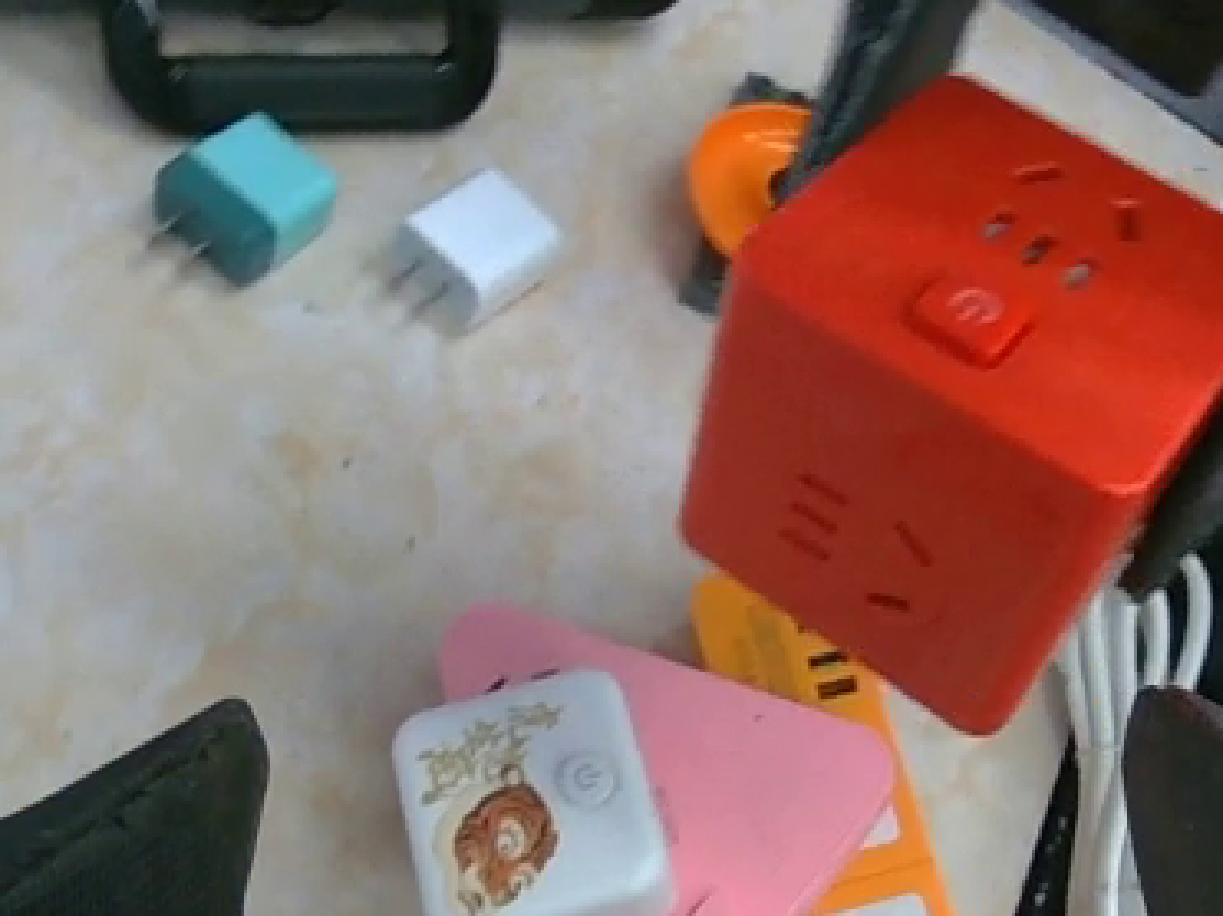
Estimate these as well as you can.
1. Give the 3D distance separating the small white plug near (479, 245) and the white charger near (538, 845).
approx. 0.234 m
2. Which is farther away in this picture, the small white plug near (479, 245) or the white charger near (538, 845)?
the small white plug
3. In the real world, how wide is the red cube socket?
approx. 0.058 m
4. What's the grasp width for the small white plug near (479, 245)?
approx. 0.051 m
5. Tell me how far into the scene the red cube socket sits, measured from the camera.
approx. 0.175 m
